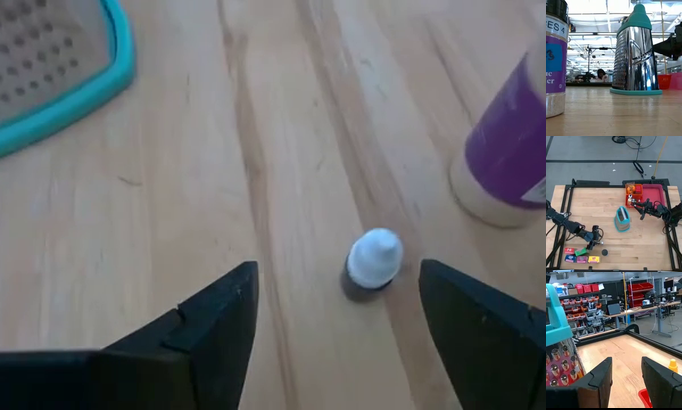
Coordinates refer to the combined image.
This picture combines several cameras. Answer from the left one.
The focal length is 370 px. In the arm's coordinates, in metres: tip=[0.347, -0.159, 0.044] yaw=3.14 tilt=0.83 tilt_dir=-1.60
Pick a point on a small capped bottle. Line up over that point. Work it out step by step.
Small capped bottle: at (374, 261)
Where the gripper would land: (325, 307)
Offset right in the image: about 0.012 m
Offset up in the image: about 0.005 m
Image right, in the arm's axes = (cos(yaw), sin(yaw)) = (cos(3.14), sin(3.14)) = (-1.000, 0.002)
Image up, in the arm's axes = (-sin(yaw), cos(yaw)) = (-0.002, -1.000)
Move = offset right * image right + offset up * image up = 0.012 * (-1.000, 0.002) + 0.005 * (-0.002, -1.000) = (-0.012, -0.005) m
New position = tip + move = (0.347, -0.159) + (-0.012, -0.005) = (0.335, -0.164) m
Distance to move = sqrt((-0.012)^2 + (-0.005)^2) = 0.013 m
Lined up before the move (within 0.02 m)? 0.013 < 0.02, so yes
